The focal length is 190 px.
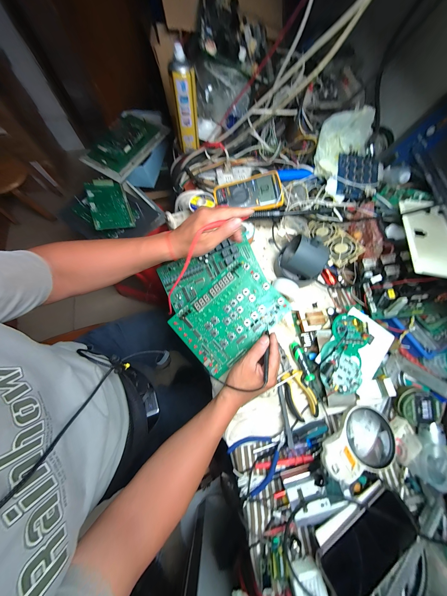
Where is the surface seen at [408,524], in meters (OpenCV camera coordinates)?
(0.286, 0.350, 0.301)

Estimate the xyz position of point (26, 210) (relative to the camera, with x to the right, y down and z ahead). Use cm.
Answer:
(-127.5, -57.0, 126.2)

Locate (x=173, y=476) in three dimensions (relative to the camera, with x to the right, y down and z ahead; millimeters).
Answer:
(-79, 283, 308)

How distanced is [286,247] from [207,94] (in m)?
0.523

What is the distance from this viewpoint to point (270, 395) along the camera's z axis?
15.31 inches

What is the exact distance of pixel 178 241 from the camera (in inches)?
13.00

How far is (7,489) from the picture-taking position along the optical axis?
0.182 m

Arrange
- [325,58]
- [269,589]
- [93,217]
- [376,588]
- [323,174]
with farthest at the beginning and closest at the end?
[93,217] → [323,174] → [325,58] → [269,589] → [376,588]

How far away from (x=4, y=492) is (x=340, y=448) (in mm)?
428

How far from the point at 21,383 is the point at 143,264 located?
223 mm

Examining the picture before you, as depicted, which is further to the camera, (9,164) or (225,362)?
(9,164)

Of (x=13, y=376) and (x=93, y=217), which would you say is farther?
(x=93, y=217)

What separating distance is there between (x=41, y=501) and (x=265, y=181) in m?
0.670

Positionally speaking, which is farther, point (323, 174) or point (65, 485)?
point (323, 174)

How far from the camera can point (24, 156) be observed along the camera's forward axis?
1.160m

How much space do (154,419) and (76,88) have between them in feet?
6.384

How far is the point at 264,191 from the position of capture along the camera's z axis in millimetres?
515

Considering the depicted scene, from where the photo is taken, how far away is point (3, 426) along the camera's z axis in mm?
188

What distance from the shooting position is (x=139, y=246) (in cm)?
33.5

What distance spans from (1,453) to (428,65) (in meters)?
0.981

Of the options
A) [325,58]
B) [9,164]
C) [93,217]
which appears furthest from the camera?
[9,164]

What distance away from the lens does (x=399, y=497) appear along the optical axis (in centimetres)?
34.5

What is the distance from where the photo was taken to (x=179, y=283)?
0.451m
